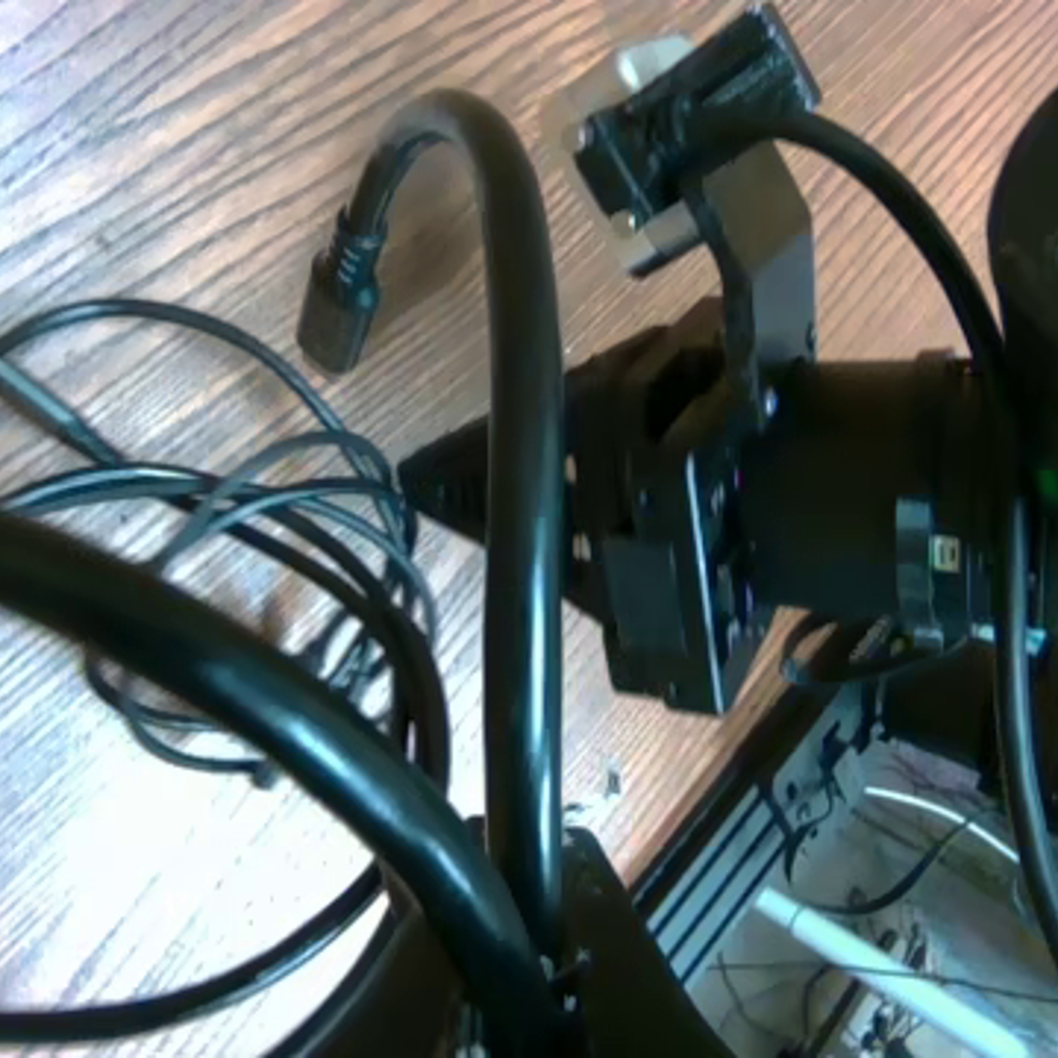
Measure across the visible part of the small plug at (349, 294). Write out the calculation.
Actual size ≈ 2.0 cm
Edge pixels: (310, 285), (378, 302)
Apparent size = √((378 − 310)² + (302 − 285)²) = 70 px
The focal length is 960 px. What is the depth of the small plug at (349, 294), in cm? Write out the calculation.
Distance = focal length × actual size ÷ apparent size = 960 × 2.0 ÷ 70 = 27.4 cm
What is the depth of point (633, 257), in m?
0.19
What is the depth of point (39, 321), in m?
0.25
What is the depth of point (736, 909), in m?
0.47
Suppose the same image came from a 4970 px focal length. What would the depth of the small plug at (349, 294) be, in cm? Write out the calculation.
Distance = focal length × actual size ÷ apparent size = 4970 × 2.0 ÷ 70 = 142.0 cm
